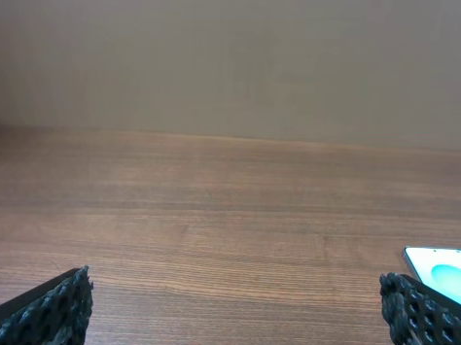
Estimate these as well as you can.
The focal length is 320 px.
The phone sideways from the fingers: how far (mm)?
right 213 millimeters
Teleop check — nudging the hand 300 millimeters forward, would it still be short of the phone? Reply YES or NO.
NO
